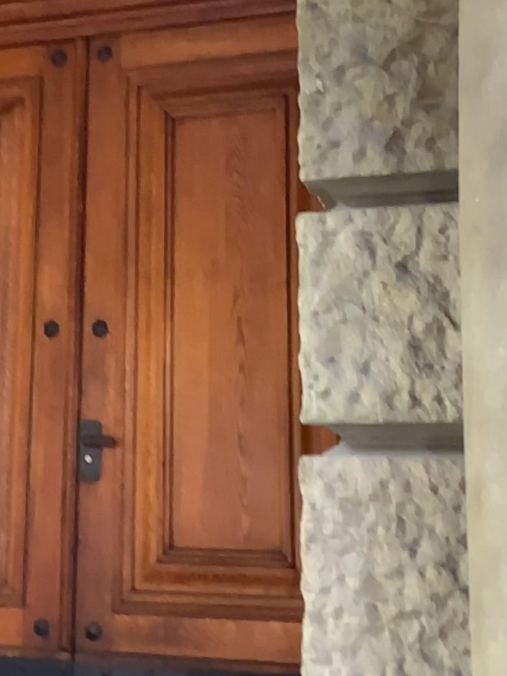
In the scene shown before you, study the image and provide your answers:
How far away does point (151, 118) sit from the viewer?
14.2 ft

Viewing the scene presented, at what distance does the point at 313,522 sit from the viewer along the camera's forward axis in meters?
2.37

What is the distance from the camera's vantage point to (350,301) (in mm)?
2386

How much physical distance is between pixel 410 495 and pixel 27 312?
2434 mm

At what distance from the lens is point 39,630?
4.23m

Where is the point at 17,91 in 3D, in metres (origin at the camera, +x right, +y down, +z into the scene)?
(-0.95, -0.99, 4.50)

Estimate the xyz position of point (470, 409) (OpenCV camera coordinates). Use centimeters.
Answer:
(32, 10, 173)

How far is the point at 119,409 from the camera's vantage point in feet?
13.9

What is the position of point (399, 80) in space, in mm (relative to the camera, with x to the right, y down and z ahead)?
(308, -541, 2397)

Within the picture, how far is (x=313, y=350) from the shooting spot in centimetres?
241

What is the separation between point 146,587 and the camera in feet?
13.6

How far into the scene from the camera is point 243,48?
4250 millimetres

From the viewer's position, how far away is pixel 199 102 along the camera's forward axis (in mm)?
4275
